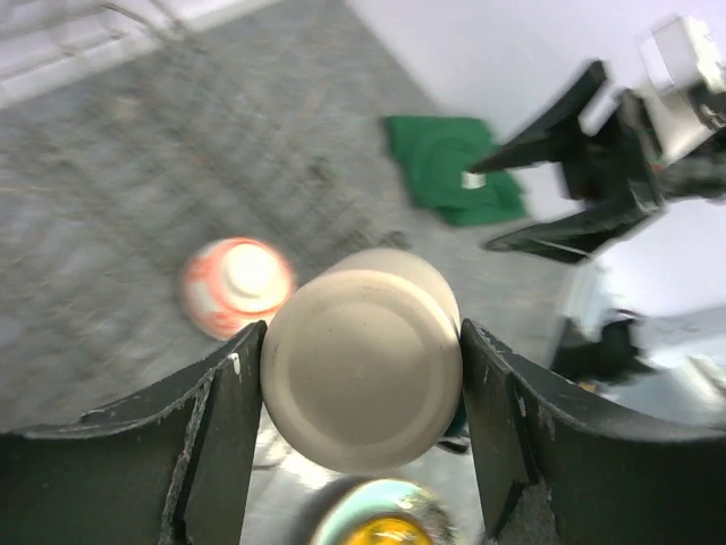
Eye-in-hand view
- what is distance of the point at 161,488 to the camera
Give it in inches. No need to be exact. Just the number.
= 3
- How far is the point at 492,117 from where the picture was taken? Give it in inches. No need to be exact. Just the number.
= 34
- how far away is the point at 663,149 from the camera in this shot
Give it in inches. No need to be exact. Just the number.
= 11
